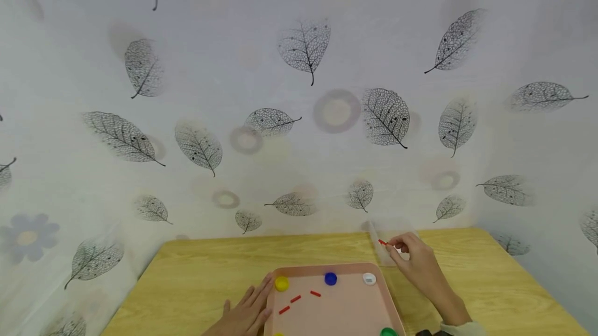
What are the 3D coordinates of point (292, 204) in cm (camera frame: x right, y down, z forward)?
(-1.9, 11.2, 61.2)

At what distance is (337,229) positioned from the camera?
2.228 feet

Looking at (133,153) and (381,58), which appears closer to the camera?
(381,58)

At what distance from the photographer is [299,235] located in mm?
703

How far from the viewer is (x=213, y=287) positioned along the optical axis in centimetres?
56.1

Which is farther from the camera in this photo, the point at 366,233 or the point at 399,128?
the point at 366,233

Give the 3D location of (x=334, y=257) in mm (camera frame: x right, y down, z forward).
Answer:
(96, 274, 609)

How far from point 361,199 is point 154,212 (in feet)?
1.941

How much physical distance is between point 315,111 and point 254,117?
12.7 cm

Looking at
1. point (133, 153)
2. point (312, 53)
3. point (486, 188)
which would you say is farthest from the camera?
point (486, 188)

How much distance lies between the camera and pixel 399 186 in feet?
1.932

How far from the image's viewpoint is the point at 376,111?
46.8cm

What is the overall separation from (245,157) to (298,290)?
37.6 cm

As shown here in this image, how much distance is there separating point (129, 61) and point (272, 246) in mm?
590

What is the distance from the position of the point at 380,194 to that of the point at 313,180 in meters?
0.197

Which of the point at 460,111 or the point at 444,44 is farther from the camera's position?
the point at 460,111

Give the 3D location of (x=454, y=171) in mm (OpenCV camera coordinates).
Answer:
(393, 9, 559)

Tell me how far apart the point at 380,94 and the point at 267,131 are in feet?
0.816

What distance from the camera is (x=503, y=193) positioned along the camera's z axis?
0.608 metres

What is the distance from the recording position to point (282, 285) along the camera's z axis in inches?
21.39

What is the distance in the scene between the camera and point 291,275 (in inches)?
21.84

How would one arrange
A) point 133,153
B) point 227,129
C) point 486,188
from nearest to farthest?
point 227,129 < point 133,153 < point 486,188

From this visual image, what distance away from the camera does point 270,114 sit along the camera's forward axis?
46.0 cm
